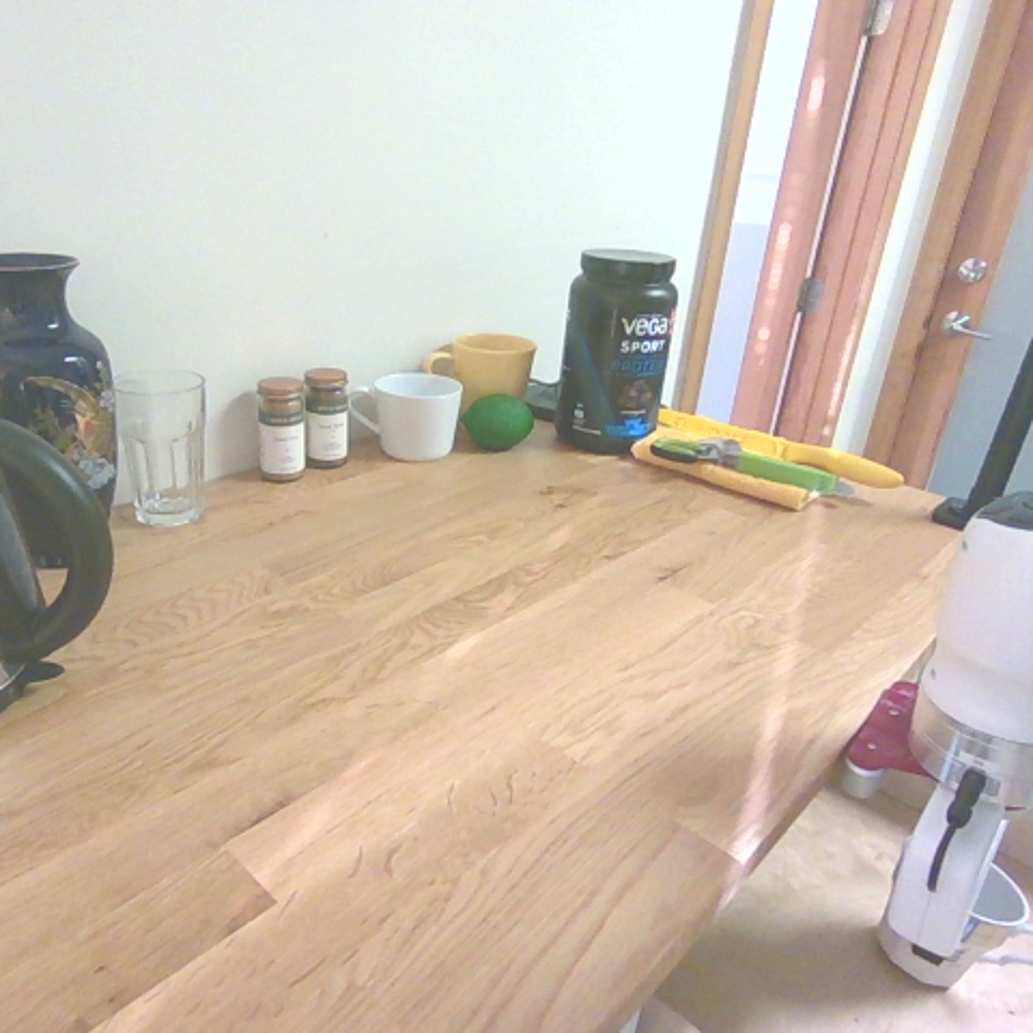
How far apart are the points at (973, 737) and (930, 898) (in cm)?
9.3
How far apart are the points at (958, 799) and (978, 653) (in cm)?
8.5
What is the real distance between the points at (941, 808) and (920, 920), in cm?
6.4
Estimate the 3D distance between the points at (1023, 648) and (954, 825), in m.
0.103
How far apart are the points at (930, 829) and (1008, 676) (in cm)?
9.8
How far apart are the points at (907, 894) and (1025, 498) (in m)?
0.232
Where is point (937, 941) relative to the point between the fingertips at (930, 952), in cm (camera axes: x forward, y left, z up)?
-11.9, 7.0, 6.9
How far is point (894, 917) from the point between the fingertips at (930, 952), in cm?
15.4
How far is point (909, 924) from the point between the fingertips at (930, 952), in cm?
15.5
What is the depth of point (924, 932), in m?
0.471
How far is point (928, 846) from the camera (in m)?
0.464
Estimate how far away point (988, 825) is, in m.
0.470
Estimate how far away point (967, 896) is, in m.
0.453
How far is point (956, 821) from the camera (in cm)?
45.2
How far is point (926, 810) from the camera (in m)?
0.483
